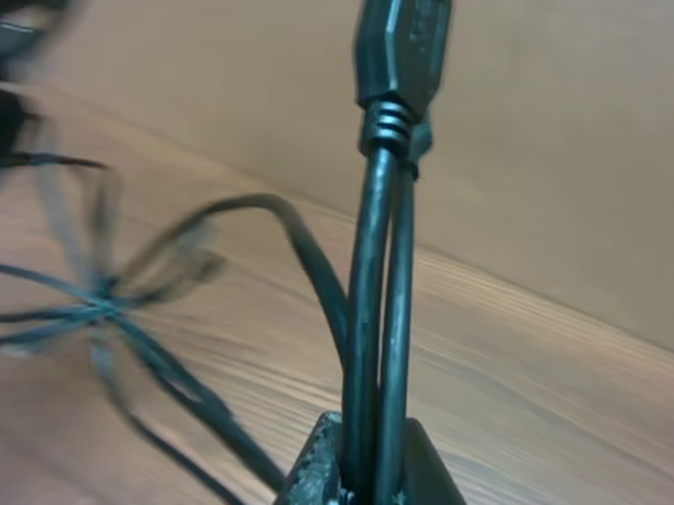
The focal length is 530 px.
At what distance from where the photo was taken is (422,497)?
0.065m

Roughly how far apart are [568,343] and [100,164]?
706mm

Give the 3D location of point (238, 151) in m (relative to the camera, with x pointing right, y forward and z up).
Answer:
(-0.146, 0.818, 0.152)

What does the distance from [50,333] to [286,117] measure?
38.4cm

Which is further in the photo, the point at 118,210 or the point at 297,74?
the point at 118,210

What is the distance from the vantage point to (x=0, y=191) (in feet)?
2.538

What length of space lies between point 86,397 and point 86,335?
8.0 cm

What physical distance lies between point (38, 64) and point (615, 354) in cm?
101.5

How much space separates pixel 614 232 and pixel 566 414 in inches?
8.24

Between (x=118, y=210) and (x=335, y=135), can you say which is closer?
(x=335, y=135)

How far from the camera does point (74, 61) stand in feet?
2.961

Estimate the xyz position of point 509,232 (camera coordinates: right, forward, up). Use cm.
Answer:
(21.5, 64.6, 2.6)

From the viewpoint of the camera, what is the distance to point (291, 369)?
579mm

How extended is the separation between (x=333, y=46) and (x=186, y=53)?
24.6 centimetres

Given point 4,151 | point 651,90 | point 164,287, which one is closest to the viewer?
point 4,151

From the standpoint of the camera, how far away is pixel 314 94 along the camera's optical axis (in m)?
0.686

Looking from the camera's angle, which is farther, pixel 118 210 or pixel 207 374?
pixel 118 210

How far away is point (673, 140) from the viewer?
1.606ft

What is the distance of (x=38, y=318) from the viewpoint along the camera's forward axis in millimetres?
616

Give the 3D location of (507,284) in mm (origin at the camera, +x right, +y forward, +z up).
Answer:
(226, 685, -42)

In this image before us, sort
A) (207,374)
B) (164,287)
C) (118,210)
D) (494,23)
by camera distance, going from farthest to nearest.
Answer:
(118,210), (164,287), (207,374), (494,23)

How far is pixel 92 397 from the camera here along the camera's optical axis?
54.8cm

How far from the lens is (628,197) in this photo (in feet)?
1.783
